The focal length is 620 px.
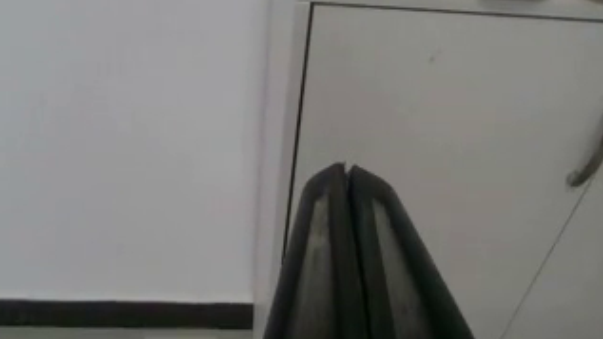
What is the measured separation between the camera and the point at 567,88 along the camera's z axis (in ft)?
1.25

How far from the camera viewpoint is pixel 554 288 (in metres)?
0.51

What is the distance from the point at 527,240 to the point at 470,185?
0.276 ft

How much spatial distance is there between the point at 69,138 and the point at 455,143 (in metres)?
0.44

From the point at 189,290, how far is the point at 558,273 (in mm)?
503

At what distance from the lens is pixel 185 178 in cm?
71.0

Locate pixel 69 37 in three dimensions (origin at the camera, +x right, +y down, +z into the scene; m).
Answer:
(-0.220, -0.125, 0.596)

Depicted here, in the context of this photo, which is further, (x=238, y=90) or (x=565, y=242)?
(x=238, y=90)

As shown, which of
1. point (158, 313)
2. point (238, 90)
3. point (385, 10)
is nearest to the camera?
point (385, 10)

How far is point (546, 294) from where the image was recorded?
1.705 feet

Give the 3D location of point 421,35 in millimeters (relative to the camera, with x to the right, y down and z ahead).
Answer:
(65, -73, 347)

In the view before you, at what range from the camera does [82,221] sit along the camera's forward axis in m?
0.74

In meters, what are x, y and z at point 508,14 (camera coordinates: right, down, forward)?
(0.112, -0.084, 0.345)

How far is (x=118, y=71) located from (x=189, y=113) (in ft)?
0.27

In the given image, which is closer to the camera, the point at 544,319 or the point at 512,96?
the point at 512,96

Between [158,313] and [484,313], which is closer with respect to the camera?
[484,313]

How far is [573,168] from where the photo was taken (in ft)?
1.40

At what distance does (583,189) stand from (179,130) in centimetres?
40.4

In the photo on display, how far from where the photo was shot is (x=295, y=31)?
0.34m

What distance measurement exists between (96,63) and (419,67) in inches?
14.64

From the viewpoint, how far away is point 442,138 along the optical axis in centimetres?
39.7

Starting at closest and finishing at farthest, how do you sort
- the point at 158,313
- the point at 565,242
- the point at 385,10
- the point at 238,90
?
the point at 385,10
the point at 565,242
the point at 238,90
the point at 158,313

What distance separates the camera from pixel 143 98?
641 millimetres
